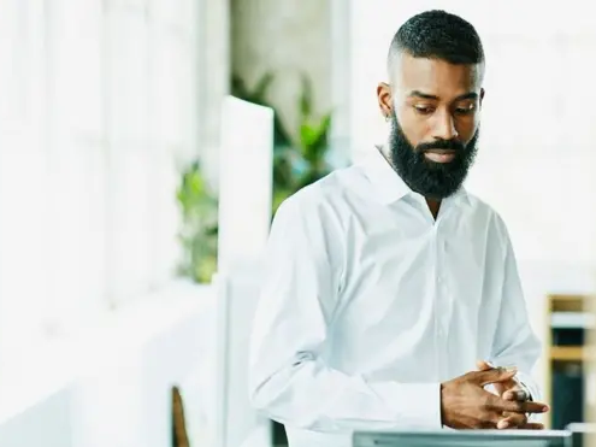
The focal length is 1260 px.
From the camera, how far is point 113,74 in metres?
5.38

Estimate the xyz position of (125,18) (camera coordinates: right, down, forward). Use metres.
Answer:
(-0.76, -0.90, 5.53)

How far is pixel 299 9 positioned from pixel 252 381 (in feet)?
15.6

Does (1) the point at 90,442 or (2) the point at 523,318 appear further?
(1) the point at 90,442

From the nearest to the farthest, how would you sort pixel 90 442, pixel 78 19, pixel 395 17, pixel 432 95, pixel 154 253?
pixel 432 95, pixel 395 17, pixel 90 442, pixel 78 19, pixel 154 253

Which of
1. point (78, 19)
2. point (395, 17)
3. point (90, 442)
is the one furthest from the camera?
point (78, 19)

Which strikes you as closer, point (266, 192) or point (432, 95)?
point (432, 95)

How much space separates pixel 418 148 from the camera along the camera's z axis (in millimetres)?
2249

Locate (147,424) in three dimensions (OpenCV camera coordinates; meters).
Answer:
(-0.54, 0.73, 4.56)

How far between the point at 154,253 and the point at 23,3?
7.45ft

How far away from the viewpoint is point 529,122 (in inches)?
240

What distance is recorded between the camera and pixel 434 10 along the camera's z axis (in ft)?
7.74

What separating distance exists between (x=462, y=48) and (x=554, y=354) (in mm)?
2668

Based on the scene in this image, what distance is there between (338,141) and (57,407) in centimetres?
321

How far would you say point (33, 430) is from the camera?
3.29 m

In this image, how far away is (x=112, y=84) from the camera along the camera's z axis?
5378 millimetres

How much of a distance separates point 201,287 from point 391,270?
404 centimetres

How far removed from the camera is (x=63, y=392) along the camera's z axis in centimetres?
357

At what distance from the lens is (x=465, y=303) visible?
2363 millimetres

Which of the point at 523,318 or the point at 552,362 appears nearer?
the point at 523,318

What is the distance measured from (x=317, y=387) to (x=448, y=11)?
2.58 feet

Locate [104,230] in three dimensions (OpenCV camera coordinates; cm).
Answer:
(-80, 3, 521)

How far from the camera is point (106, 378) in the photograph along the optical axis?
4111 mm
